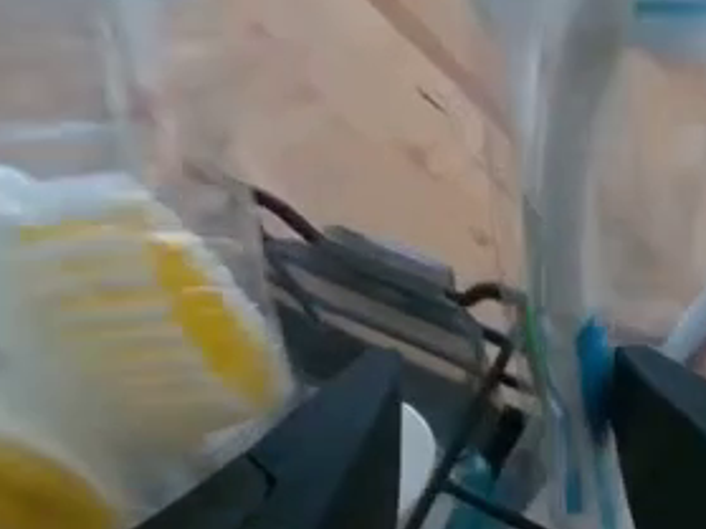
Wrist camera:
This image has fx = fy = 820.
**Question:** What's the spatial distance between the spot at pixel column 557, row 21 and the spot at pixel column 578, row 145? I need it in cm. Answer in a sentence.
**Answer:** In the real scene, the spot at pixel column 557, row 21 and the spot at pixel column 578, row 145 are separated by 1.6 cm, point to point.

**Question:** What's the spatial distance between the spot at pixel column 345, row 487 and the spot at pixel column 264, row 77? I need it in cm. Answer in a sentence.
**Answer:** In the real scene, the spot at pixel column 345, row 487 and the spot at pixel column 264, row 77 are separated by 30.2 cm, point to point.

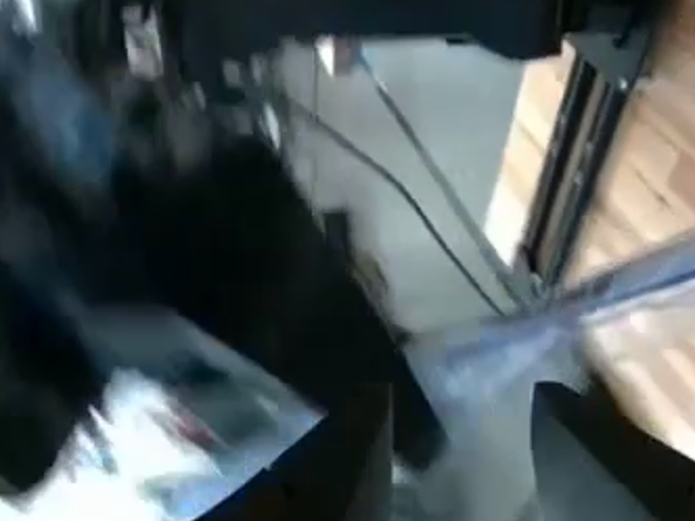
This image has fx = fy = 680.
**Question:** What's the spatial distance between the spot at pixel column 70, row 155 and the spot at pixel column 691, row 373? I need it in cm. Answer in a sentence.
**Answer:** In the real scene, the spot at pixel column 70, row 155 and the spot at pixel column 691, row 373 are separated by 62.2 cm, point to point.

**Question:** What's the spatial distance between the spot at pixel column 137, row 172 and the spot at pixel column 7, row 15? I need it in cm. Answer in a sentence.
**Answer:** In the real scene, the spot at pixel column 137, row 172 and the spot at pixel column 7, row 15 are separated by 4.1 cm, point to point.

